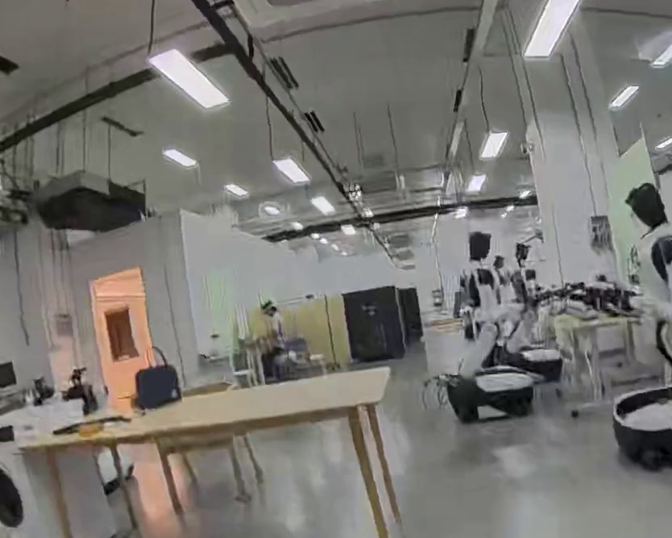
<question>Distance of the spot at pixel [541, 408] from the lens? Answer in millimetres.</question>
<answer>3395 millimetres</answer>
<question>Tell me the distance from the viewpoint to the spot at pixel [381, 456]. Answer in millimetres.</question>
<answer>2128 millimetres</answer>
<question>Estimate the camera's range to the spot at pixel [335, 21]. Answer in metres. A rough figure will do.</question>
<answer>5.86 metres</answer>
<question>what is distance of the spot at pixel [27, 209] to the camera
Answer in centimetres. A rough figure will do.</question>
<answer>641 centimetres</answer>
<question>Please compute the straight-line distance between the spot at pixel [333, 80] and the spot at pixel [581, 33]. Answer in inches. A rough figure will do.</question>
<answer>152 inches</answer>
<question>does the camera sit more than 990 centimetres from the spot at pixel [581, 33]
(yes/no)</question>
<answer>no</answer>
